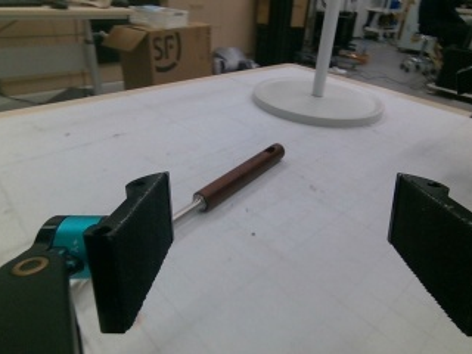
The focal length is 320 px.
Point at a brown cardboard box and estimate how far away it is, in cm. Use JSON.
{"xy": [164, 55], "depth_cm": 176.1}
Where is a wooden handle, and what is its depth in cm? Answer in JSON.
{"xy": [238, 177], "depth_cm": 28.8}
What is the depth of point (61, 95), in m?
2.10
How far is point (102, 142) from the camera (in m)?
0.36
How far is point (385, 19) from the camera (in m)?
4.00
